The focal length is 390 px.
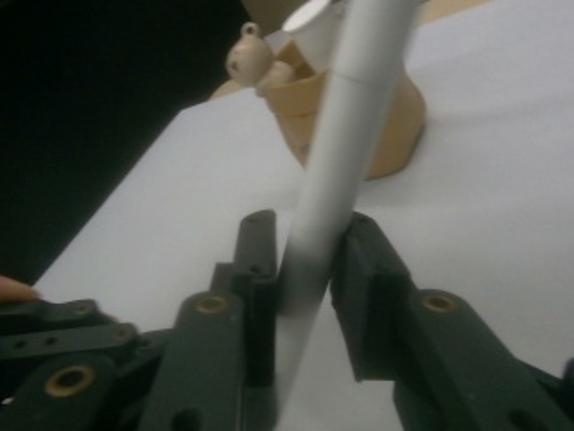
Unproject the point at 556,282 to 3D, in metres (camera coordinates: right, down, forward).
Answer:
(0.097, 0.024, 0.143)

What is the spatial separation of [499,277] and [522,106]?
105 millimetres

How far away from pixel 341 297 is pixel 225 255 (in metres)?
0.20

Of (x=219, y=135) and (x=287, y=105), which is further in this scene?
(x=219, y=135)

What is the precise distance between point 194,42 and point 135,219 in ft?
2.84

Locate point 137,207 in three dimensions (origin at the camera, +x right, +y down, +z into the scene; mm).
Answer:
(-174, -9, 445)

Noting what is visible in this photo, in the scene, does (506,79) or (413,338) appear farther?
(506,79)

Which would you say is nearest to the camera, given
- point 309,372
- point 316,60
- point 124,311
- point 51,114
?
point 309,372

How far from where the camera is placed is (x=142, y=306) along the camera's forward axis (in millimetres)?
297

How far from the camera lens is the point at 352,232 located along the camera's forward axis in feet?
0.29

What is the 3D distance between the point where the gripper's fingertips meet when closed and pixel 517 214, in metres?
0.11

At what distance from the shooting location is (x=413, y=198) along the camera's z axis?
211 millimetres

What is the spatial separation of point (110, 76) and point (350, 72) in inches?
38.06

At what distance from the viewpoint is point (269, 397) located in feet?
0.28

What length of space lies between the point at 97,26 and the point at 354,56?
1017 mm

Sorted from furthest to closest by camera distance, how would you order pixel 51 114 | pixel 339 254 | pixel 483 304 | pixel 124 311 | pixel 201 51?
pixel 201 51, pixel 51 114, pixel 124 311, pixel 483 304, pixel 339 254

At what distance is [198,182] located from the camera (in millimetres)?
394

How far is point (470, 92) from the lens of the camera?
241 millimetres

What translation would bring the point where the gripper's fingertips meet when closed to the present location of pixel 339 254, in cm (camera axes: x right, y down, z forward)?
(0.8, 0.2, -2.2)

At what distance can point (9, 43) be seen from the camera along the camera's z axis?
73.8 centimetres

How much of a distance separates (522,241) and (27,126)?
2.761ft

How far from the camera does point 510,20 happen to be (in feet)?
0.88

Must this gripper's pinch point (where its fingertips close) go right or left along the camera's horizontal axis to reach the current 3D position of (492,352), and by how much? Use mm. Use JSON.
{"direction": "right", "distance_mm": 26}

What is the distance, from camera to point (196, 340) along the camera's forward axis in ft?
0.20

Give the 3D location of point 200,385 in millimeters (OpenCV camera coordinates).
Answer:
(-12, 22, 51)

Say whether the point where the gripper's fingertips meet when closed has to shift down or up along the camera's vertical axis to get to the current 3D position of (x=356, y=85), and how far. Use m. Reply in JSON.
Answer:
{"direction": "up", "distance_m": 0.032}

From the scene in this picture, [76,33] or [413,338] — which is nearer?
[413,338]
